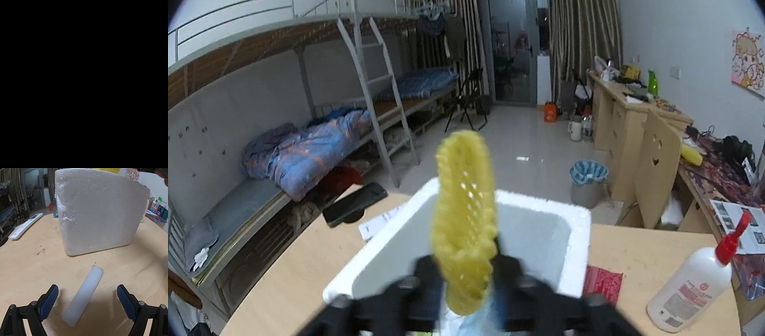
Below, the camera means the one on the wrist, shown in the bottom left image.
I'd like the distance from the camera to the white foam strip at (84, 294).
Approximately 5.0in.
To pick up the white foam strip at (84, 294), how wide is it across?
Approximately 0.9in.
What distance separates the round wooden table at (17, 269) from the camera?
Approximately 5.9in.
